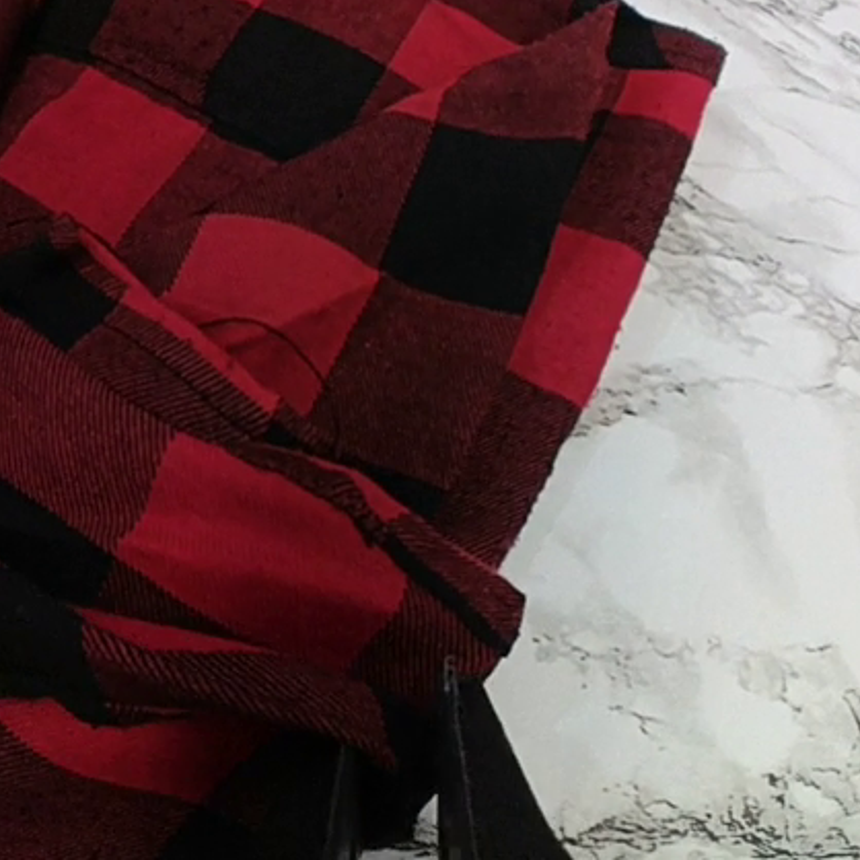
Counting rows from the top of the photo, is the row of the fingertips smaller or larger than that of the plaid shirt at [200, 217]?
Larger.
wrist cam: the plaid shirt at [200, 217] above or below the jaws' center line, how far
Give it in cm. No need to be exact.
5 centimetres up.
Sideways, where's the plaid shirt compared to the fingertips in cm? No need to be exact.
4 centimetres to the left.
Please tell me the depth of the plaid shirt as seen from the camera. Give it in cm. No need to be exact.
Roughly 14 centimetres.
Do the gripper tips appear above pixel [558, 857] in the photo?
Yes.
